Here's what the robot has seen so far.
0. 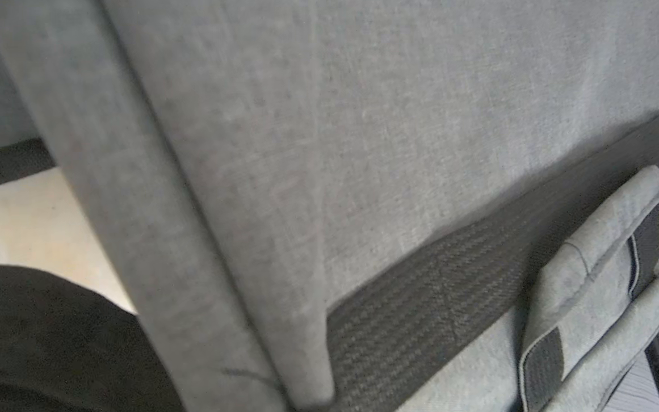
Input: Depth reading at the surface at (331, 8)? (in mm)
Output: around 78 mm
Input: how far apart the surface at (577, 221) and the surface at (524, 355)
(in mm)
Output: around 56 mm
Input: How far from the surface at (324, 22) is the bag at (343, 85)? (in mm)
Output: around 12 mm
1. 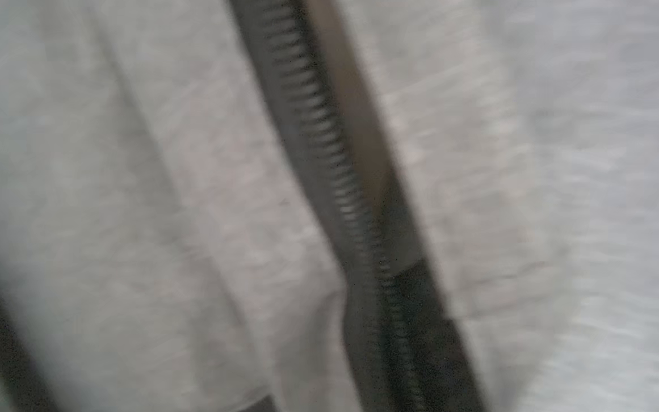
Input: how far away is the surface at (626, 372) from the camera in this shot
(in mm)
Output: around 99 mm
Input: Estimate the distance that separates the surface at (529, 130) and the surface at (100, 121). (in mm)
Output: around 104 mm
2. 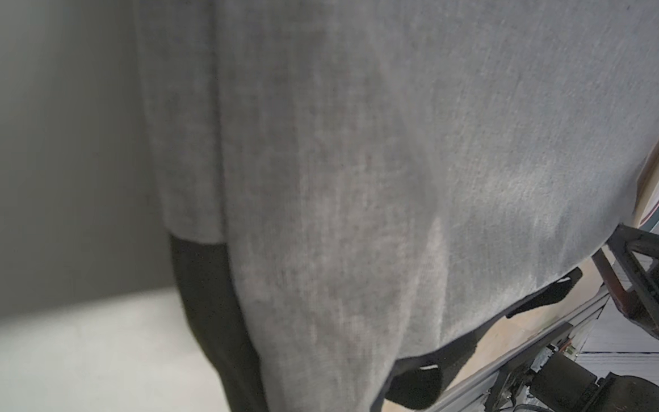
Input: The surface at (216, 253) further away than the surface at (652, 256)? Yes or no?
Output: no
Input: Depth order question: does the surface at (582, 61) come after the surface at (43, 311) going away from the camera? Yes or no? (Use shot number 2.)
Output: yes
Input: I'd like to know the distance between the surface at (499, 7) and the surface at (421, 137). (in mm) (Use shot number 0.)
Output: around 50 mm
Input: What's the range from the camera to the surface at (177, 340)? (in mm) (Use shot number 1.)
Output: around 104 mm
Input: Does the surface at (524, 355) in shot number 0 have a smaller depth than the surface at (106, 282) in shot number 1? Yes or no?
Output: no
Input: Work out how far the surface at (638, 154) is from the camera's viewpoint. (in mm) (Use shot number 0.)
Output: around 193 mm
